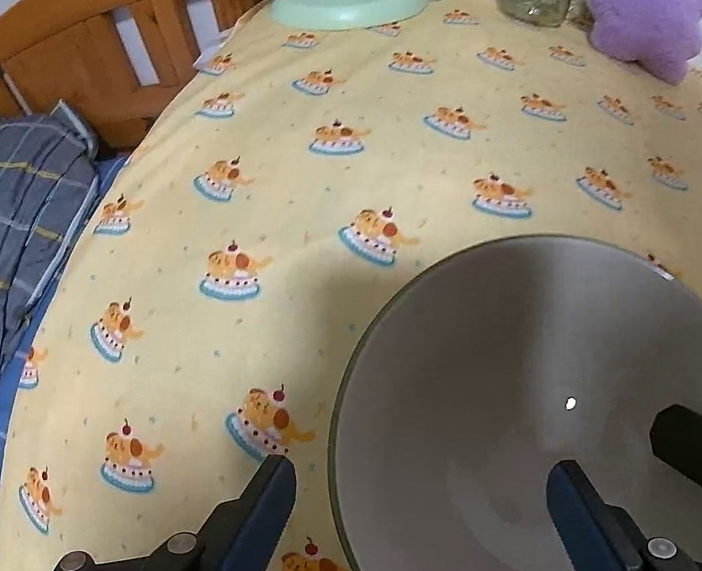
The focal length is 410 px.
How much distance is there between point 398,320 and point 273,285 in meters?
0.127

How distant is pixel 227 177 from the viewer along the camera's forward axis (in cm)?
26.1

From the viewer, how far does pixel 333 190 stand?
24.8 cm

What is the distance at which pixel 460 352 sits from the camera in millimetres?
117

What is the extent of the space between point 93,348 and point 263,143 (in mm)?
172

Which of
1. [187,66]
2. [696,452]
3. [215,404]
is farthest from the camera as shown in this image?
[187,66]

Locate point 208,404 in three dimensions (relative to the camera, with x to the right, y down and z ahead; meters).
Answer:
(-0.073, 0.056, 0.191)

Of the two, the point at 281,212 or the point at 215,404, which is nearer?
the point at 215,404

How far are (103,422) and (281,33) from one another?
0.369 meters

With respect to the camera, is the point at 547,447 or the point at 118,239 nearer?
the point at 547,447

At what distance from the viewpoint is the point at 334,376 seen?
194 millimetres

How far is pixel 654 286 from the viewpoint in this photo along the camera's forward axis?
0.337 ft

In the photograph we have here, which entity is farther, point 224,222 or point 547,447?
point 224,222

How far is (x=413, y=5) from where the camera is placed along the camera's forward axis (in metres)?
0.364

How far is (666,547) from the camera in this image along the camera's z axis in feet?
0.165

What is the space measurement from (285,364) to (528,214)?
16.5 cm

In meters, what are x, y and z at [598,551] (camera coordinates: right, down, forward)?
(0.049, 0.053, 0.059)

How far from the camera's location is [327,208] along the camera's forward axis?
0.792ft

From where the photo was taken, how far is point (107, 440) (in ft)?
0.608

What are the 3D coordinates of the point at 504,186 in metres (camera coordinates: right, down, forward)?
(0.094, -0.066, 0.243)

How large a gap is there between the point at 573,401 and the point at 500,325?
42 millimetres

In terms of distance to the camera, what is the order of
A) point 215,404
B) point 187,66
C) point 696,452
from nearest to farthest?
point 696,452
point 215,404
point 187,66

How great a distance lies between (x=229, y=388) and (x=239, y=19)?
0.510 meters
